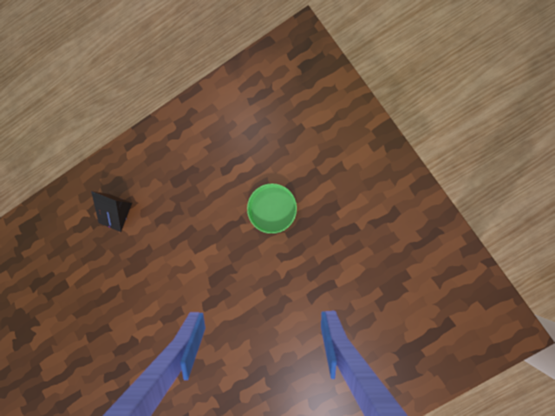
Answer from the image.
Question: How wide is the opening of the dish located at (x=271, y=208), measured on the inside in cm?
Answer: 6.3

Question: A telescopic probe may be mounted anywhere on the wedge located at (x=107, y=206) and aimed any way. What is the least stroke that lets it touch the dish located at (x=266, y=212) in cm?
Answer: 17.8

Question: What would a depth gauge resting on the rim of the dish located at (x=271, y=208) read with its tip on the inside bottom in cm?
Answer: 1.5

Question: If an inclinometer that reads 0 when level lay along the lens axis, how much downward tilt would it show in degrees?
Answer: 82

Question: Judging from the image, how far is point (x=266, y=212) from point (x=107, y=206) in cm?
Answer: 22.4

